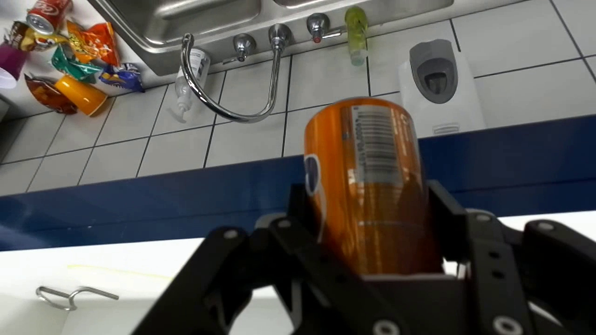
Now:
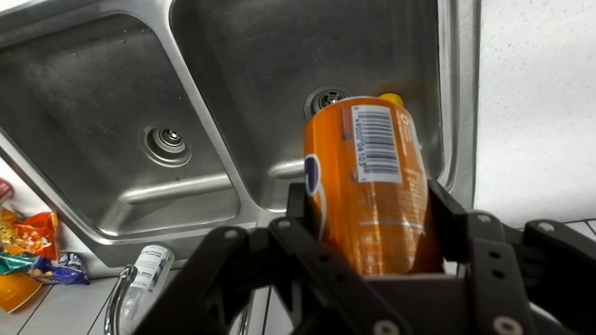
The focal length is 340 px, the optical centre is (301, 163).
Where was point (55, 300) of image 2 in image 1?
[121, 106]
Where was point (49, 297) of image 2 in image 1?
[115, 106]
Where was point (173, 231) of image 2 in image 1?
[205, 36]
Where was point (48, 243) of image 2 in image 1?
[109, 49]
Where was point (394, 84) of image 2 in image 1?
out of view
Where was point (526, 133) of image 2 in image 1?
out of view
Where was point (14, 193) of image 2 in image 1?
[72, 5]
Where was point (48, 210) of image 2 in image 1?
[103, 21]
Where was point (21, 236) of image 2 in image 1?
[88, 43]
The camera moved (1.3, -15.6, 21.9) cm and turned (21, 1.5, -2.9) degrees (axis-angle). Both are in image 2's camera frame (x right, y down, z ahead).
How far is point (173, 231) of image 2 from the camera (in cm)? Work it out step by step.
Match in image 1: (205, 36)
Lens distortion: small
With the camera's turn undone = (205, 36) rotated by (-21, -1.5, 2.9) degrees = (205, 161)
Disparity in y = 161 - 231 = -70 px
Pixels from centre = 161 - 163 = -2 px
Depth = (focal length * move down - pixels from centre * move ahead) / disparity = (340 * (-15.6) - (-2) * 21.9) / (-70) = (-5304 - (-43.8)) / (-70) = -5260.2 / (-70) = 75.1 cm
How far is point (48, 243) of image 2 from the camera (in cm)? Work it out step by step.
Match in image 1: (109, 49)
Lens distortion: small
With the camera's turn undone = (109, 49) rotated by (-21, -1.5, 2.9) degrees = (111, 168)
Disparity in y = 168 - 243 = -75 px
Pixels from centre = 168 - 163 = 5 px
Depth = (focal length * move down - pixels from centre * move ahead) / disparity = (340 * (-15.6) - 5 * 21.9) / (-75) = (-5304 - 109.5) / (-75) = -5413.5 / (-75) = 72.2 cm
